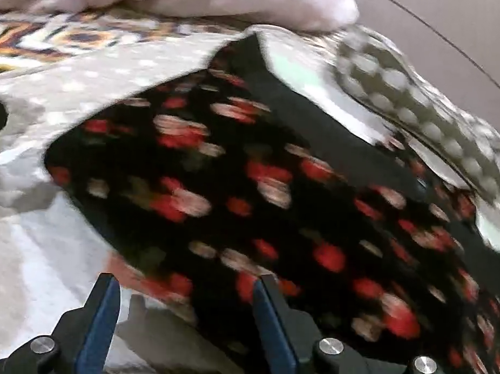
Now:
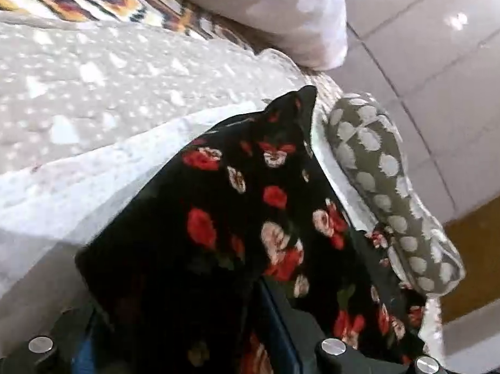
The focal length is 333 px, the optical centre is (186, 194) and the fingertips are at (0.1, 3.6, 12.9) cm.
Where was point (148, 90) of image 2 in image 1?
[116, 84]
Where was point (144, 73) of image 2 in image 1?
[114, 75]
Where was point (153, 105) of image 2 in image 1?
[121, 91]
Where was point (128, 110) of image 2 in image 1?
[100, 98]
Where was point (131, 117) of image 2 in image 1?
[103, 101]
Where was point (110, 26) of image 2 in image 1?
[85, 55]
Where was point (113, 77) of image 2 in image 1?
[90, 83]
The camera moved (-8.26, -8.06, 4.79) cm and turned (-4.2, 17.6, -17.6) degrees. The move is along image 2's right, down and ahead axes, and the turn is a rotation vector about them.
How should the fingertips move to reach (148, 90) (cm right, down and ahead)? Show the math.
Same point in image 1: (116, 84)
Lens distortion: small
Without the rotation = (116, 84) rotated by (4.2, -17.6, 17.6) degrees = (44, 8)
Parallax in x = 44 - 148 = -104 px
Pixels from centre = 44 - 186 = -142 px
Depth = (focal length · move right - pixels from centre · move ahead) / parallax = (333 · (-8.26) - (-142) · 4.79) / (-104) = (-2750.58 - (-680.18)) / (-104) = -2070.4 / (-104) = 19.9 cm
Right of the camera ≈ -2.4 cm
Down from the camera ≈ -6.5 cm
From the fingertips = (right, down, depth) - fingertips = (-2.4, -6.5, 19.9) - (0.1, 3.6, 12.9) = (-2.5, -10.1, 7.0) cm
Between the fingers? no
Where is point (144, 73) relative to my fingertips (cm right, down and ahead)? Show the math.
Same point in image 1: (114, 75)
Lens distortion: small
Without the rotation = (114, 75) rotated by (4.2, -17.6, 17.6) degrees = (44, -3)
Parallax in x = 44 - 144 = -100 px
Pixels from centre = 44 - 186 = -142 px
Depth = (focal length · move right - pixels from centre · move ahead) / parallax = (333 · (-8.26) - (-142) · 4.79) / (-100) = (-2750.58 - (-680.18)) / (-100) = -2070.4 / (-100) = 20.7 cm
Right of the camera ≈ -2.7 cm
Down from the camera ≈ -8.0 cm
From the fingertips = (right, down, depth) - fingertips = (-2.7, -8.0, 20.7) - (0.1, 3.6, 12.9) = (-2.8, -11.6, 7.8) cm
Between the fingers? no
